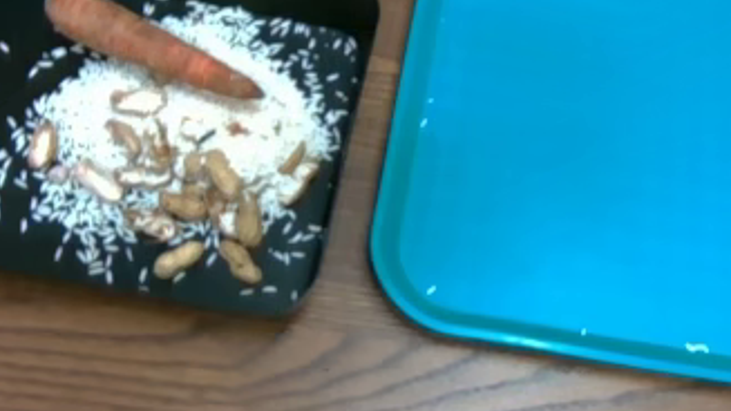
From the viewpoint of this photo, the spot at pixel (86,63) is 0.410 m away.
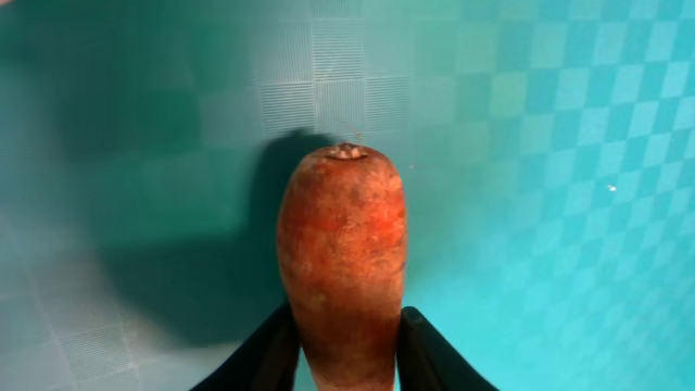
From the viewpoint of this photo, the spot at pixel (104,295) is 0.078 m away.
